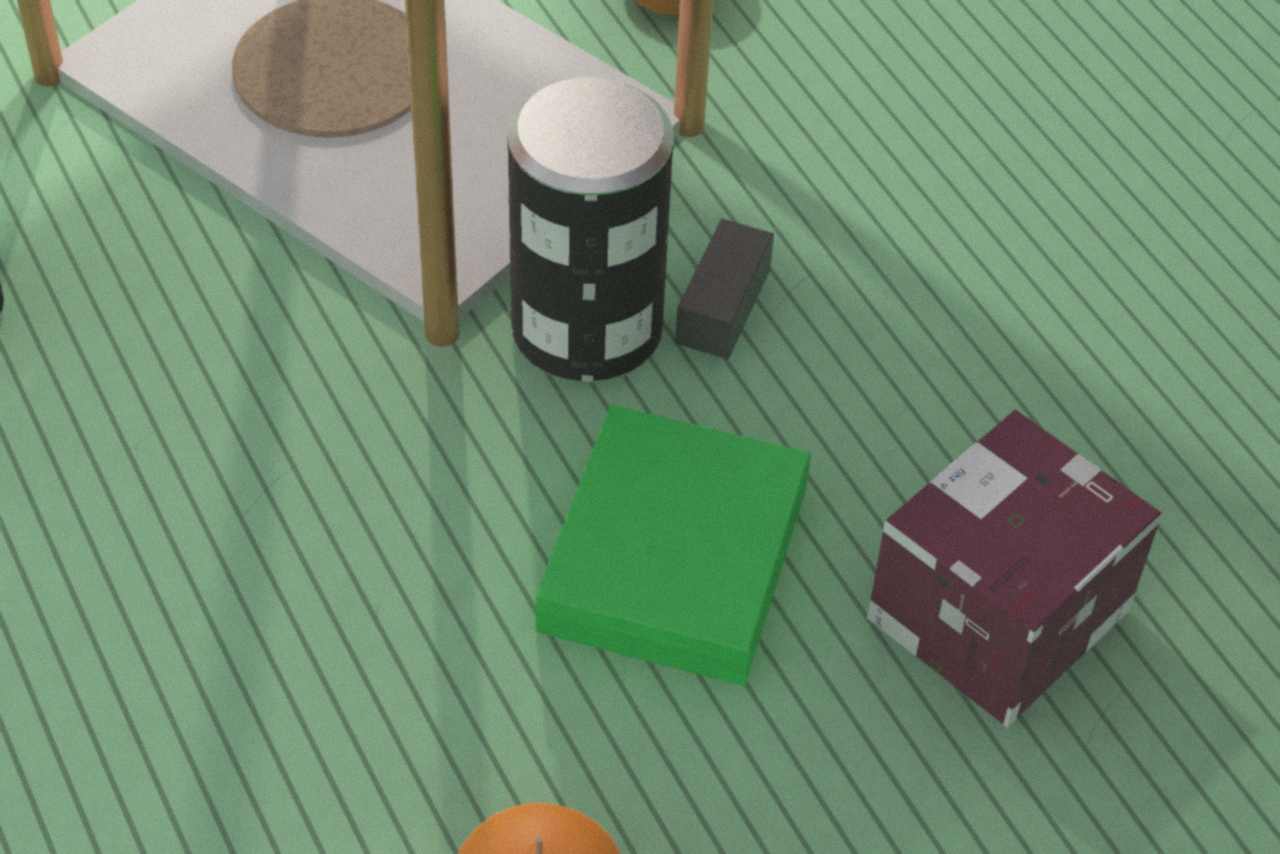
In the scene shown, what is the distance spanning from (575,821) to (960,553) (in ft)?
0.585

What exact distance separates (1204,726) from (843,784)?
144 millimetres

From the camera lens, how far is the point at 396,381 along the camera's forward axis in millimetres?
1001

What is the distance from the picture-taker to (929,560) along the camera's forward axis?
2.865ft

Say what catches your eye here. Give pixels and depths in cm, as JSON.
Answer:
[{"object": "block", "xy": [724, 288], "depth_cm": 100.7}, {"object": "box", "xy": [1011, 565], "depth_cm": 86.8}]

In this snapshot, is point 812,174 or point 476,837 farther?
point 812,174

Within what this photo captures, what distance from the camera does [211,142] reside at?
1.077 m

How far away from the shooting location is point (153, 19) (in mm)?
1129

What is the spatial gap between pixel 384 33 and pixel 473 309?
0.566 ft

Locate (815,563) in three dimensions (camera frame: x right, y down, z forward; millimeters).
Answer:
(71, 55, 947)

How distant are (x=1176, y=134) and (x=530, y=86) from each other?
1.009 feet

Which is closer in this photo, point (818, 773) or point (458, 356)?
point (818, 773)

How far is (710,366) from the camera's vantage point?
1.012 meters

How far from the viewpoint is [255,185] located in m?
1.060

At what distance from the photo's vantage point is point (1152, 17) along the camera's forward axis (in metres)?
1.166

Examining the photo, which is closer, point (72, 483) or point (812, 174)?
point (72, 483)

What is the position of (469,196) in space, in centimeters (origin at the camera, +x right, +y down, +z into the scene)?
(-7.7, -10.4, 106.0)

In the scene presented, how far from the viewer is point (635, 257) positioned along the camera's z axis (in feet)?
3.108
